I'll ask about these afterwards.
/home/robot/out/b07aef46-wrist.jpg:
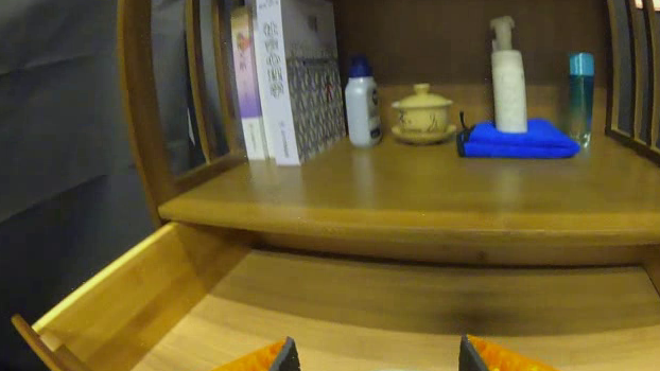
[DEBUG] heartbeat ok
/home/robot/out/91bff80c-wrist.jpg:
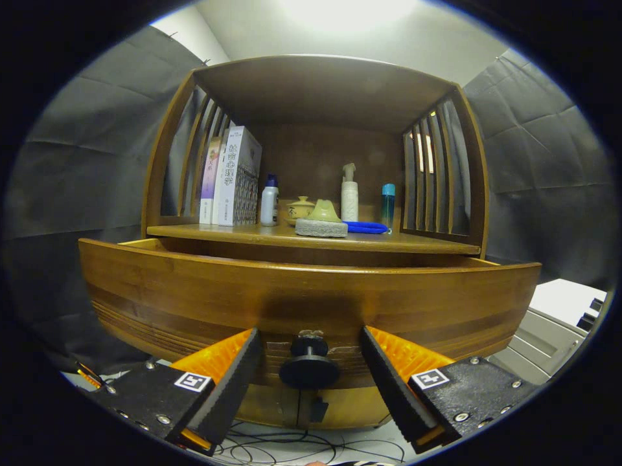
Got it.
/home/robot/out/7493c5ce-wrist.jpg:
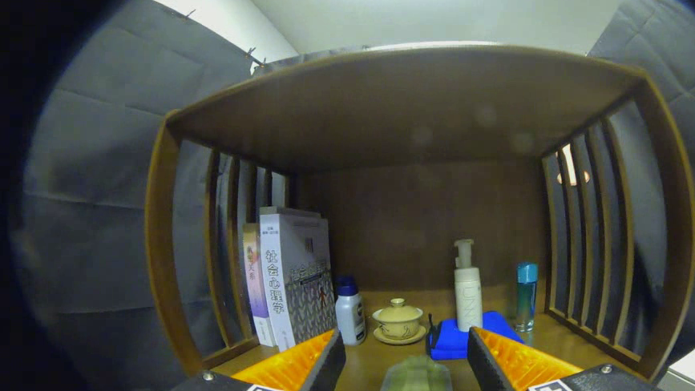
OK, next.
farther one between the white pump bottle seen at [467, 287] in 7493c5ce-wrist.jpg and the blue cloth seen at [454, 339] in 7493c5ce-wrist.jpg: white pump bottle
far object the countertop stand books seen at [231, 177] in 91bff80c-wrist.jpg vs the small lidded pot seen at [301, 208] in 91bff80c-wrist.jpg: small lidded pot
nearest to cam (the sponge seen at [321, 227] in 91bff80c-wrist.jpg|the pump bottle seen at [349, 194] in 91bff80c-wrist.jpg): sponge
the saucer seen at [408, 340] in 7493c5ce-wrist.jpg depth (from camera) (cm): 34
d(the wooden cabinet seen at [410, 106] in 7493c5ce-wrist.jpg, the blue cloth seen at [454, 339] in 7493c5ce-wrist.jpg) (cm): 38
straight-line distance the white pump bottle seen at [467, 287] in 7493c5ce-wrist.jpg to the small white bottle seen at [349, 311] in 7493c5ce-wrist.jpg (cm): 19
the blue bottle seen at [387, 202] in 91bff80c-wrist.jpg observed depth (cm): 52
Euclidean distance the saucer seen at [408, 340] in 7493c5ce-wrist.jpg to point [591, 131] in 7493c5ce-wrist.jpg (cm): 46
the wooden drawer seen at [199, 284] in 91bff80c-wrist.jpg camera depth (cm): 14
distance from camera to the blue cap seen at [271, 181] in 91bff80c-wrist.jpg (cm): 49
